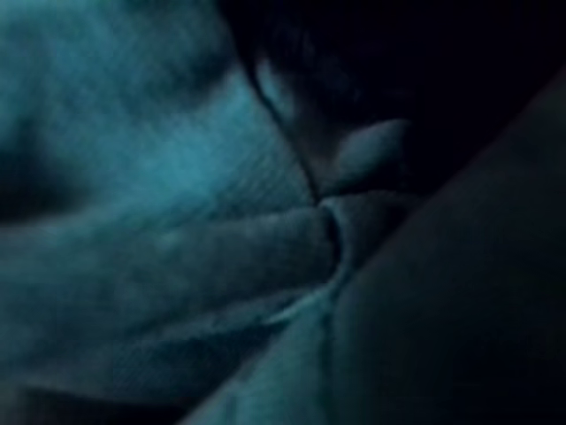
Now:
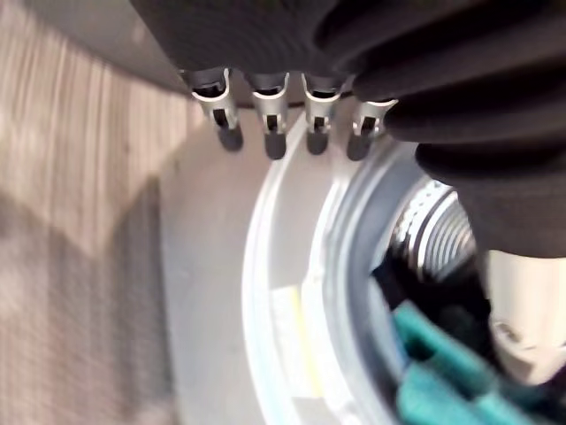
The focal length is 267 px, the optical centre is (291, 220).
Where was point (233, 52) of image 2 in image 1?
moved
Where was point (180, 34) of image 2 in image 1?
moved
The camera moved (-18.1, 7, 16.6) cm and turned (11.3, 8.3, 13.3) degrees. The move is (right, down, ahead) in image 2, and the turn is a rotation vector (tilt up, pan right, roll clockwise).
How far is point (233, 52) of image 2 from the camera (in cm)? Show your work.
Match in image 1: it moved, so can't triangulate
Estimated depth ≈ 7.5 cm
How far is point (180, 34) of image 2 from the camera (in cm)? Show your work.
Match in image 1: it moved, so can't triangulate
Estimated depth ≈ 7.2 cm
